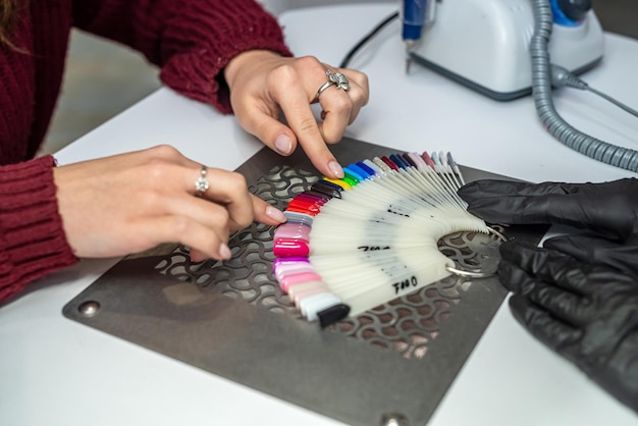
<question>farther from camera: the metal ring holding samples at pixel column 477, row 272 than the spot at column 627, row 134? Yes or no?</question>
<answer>No.</answer>
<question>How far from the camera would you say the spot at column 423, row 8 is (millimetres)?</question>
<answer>It's 939 mm away.</answer>
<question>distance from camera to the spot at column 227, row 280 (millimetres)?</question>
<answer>It's roughly 723 mm from the lens.</answer>
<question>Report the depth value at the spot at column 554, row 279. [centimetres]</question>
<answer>Estimated at 68.5 cm.</answer>
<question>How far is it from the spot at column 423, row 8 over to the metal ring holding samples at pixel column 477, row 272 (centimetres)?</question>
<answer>~31.8 cm</answer>
